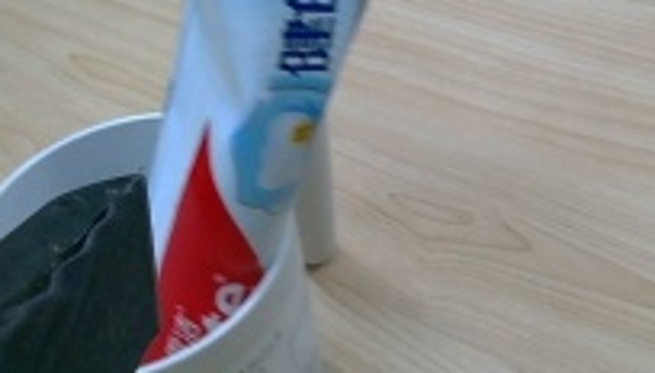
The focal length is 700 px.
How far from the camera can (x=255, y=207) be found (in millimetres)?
136

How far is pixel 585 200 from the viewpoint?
27.3cm

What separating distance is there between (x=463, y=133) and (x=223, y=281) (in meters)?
0.18

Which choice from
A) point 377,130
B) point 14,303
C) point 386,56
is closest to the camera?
point 14,303

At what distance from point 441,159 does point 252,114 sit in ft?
0.60

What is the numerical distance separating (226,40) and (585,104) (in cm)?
23.1

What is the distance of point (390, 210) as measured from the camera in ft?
0.93

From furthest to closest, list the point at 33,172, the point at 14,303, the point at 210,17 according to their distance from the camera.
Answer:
the point at 33,172, the point at 210,17, the point at 14,303

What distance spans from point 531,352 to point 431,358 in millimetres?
34

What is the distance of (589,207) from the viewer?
27.0cm

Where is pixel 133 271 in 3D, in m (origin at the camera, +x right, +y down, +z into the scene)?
(-0.023, 0.010, 0.088)

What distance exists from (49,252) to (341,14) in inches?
2.64

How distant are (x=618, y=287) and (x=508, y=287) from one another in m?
0.04

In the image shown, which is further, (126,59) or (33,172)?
(126,59)

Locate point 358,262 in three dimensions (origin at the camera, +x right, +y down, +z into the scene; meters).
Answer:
(0.012, 0.029, 0.268)

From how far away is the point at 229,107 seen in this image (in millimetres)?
126

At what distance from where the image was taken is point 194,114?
13.7 centimetres

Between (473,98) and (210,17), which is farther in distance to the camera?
(473,98)

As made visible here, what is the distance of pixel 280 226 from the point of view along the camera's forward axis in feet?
0.48

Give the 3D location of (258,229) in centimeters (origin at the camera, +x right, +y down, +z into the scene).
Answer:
(-1.3, 0.8, 14.0)

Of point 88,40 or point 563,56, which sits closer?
point 563,56

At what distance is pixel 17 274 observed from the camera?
2.76 inches

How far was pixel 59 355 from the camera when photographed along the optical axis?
0.233 ft
